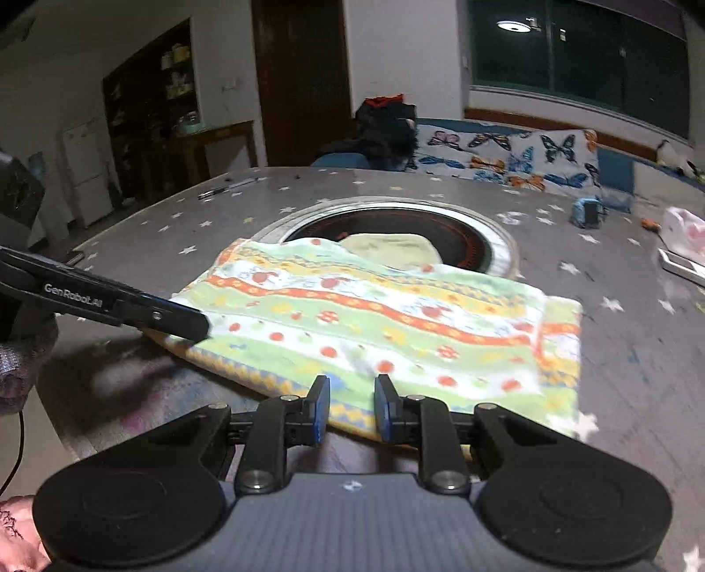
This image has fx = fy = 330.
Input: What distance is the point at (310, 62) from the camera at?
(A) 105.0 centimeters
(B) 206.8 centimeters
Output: (B) 206.8 centimeters
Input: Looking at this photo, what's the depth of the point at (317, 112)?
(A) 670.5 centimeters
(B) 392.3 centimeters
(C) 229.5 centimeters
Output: (C) 229.5 centimeters
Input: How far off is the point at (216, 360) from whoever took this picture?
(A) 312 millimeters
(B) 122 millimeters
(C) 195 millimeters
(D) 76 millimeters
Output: (C) 195 millimeters
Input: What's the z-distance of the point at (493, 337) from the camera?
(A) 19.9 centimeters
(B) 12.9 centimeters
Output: (A) 19.9 centimeters
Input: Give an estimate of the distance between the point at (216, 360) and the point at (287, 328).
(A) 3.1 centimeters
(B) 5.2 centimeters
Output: (B) 5.2 centimeters
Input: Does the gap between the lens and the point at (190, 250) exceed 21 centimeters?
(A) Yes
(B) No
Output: (A) Yes
